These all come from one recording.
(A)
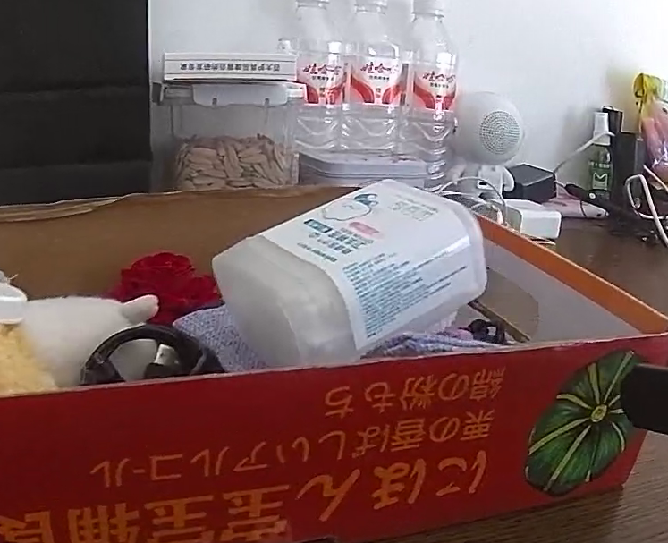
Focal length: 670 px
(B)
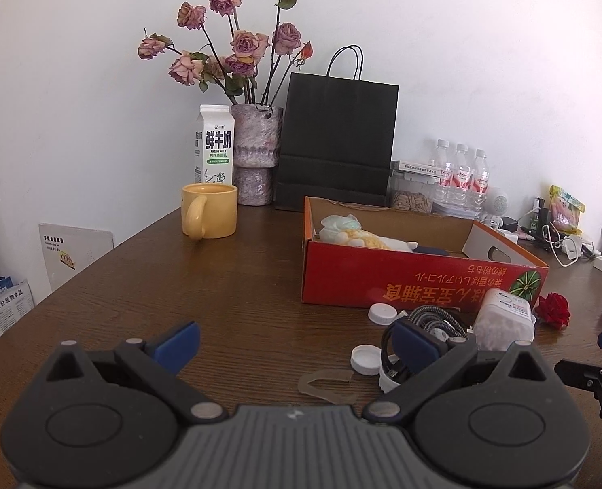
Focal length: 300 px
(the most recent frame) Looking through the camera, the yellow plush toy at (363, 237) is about 36.6 centimeters away.
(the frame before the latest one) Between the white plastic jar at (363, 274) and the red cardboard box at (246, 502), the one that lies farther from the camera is the white plastic jar.
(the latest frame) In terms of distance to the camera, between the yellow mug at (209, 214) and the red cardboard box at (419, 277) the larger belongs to the yellow mug.
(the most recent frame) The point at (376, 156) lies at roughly 65.5 centimeters from the camera.
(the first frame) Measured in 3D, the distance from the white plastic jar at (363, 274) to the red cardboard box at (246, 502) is 8.2 centimeters.
